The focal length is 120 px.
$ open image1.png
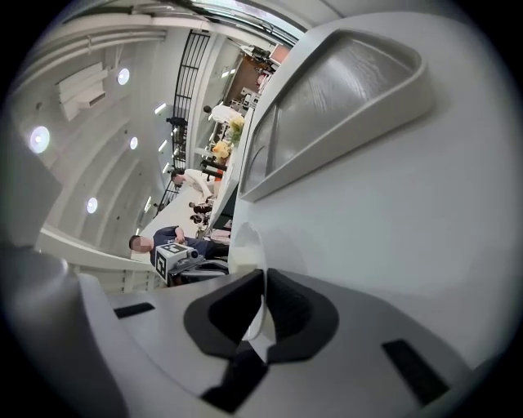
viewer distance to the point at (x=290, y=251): 5.4 inches
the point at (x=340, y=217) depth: 3.6 inches
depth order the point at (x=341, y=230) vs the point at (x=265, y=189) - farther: the point at (x=265, y=189)
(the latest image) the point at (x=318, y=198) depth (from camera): 4.6 inches
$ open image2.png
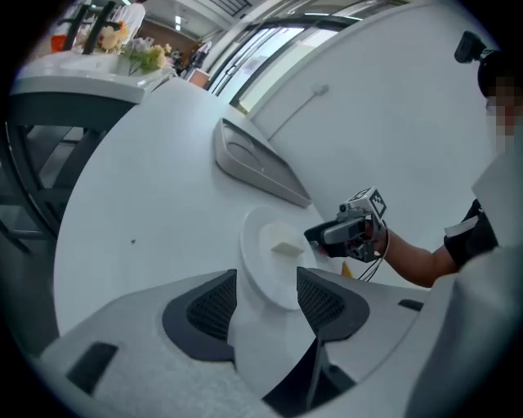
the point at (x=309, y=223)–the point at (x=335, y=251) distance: 4.8 inches
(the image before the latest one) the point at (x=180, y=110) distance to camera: 136.3 inches
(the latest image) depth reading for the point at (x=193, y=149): 7.0 inches
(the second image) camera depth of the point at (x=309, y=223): 14.0 inches
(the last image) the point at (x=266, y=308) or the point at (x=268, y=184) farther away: the point at (x=268, y=184)
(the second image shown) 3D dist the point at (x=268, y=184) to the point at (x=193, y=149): 6.1 inches
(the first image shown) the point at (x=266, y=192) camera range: 8.1 inches
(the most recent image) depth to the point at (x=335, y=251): 9.8 inches
